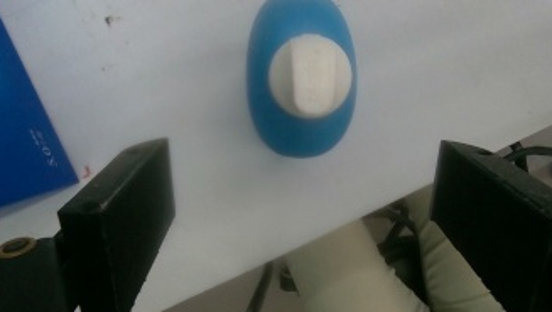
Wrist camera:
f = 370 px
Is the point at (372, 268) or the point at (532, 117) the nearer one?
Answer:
The point at (532, 117).
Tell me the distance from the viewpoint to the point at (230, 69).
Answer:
32.4 cm.
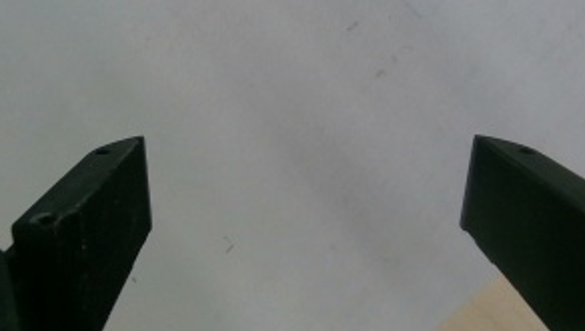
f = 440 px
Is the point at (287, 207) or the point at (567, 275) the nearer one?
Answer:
The point at (567, 275).
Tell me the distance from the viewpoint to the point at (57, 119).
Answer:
21.9 cm.
